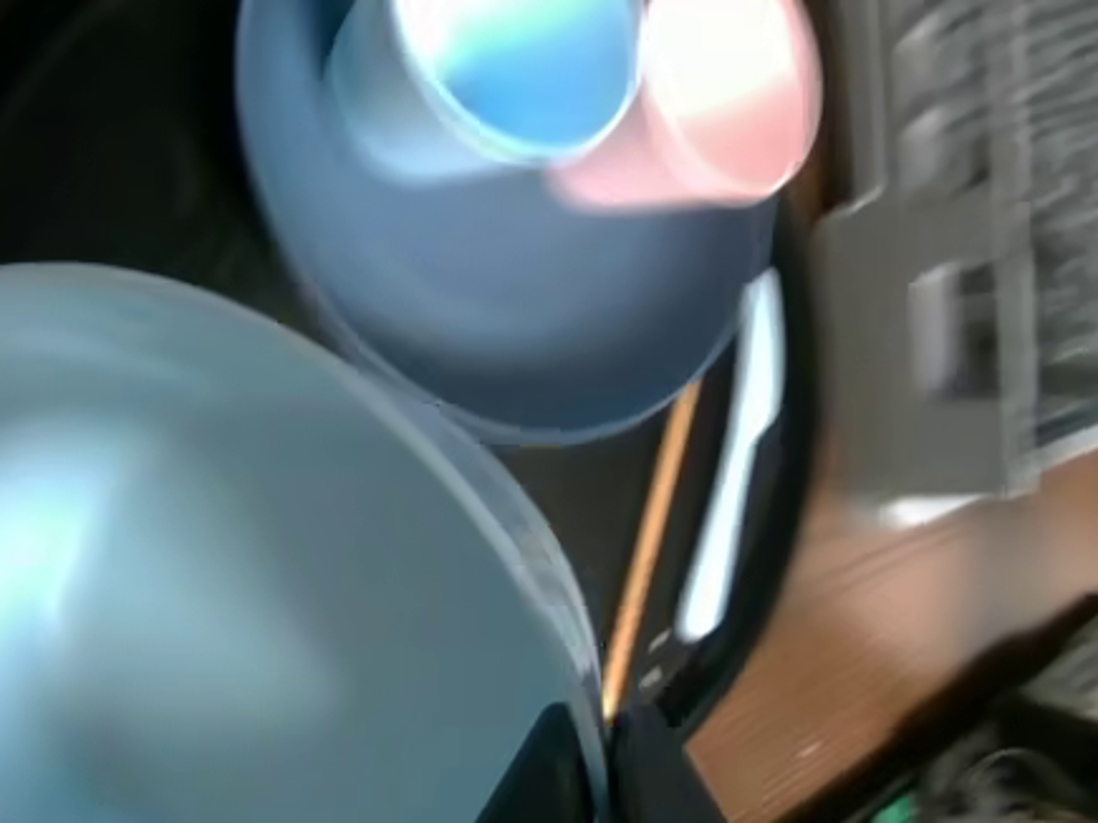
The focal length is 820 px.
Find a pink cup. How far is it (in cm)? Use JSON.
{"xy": [710, 142], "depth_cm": 26.2}
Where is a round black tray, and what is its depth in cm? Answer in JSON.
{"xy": [59, 152], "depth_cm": 22.8}
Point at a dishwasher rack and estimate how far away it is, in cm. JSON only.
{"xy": [1081, 243], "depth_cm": 55.3}
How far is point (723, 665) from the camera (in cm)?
39.2
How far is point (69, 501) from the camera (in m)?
0.12
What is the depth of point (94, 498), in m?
0.12
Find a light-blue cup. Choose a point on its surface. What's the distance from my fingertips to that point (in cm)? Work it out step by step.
Where the fingertips would meet: at (598, 746), depth ~ 9.5 cm
Light-blue cup: at (485, 87), depth ~ 25.2 cm
Forward = object depth - fingertip depth = 25.2 - 9.5 = 15.7 cm
Right of the fingertips ~ -3.6 cm
Down from the fingertips ~ -14.8 cm
Straight-line distance = sqrt(forward**2 + right**2 + down**2) = sqrt(15.7**2 + (-3.6)**2 + (-14.8)**2) = 21.9 cm
